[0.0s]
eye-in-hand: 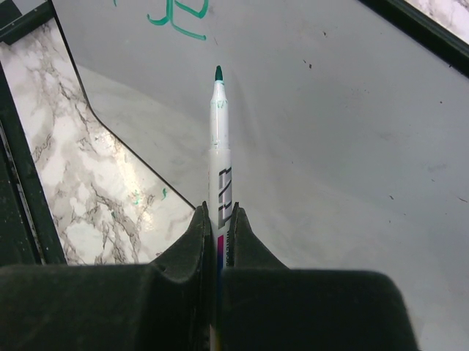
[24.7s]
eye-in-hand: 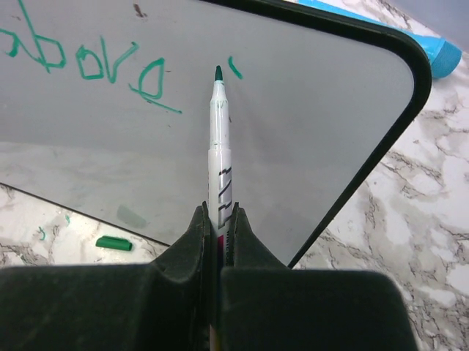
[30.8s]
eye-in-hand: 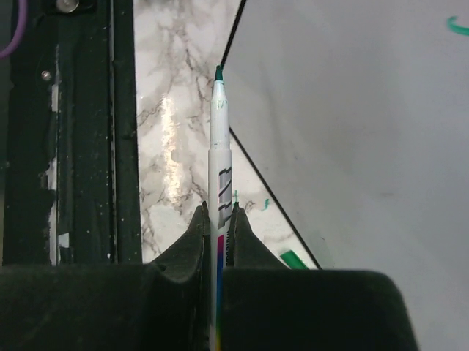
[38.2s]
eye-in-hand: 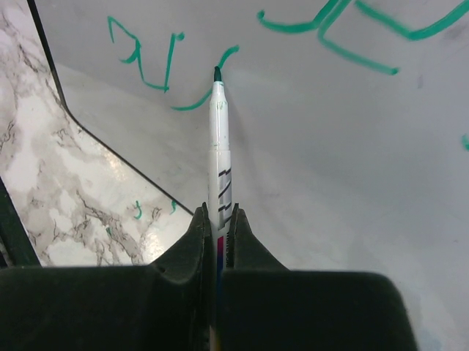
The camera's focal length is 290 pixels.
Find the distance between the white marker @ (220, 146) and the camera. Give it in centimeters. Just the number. 12.0
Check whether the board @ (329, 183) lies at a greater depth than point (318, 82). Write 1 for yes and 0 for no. 1
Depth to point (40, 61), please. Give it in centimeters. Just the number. 27.8
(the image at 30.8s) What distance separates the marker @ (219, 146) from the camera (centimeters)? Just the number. 12.0
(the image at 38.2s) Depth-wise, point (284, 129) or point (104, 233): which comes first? point (284, 129)
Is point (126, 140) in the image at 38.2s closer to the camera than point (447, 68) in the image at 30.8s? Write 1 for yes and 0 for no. 0
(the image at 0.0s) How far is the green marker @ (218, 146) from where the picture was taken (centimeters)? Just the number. 12.0
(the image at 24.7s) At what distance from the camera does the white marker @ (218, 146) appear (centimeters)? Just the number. 12.1
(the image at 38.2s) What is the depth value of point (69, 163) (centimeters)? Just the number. 28.2
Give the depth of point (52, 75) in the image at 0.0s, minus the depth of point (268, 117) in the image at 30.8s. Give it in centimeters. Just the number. 13.1
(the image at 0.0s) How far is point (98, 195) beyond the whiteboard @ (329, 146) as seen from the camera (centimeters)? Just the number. 21.8
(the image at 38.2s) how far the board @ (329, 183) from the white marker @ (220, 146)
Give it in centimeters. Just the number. 6.0
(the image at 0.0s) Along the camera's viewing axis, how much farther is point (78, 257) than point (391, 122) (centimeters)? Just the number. 23.4
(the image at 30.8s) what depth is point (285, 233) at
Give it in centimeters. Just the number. 31.4
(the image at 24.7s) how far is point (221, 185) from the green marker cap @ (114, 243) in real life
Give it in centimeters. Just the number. 28.0
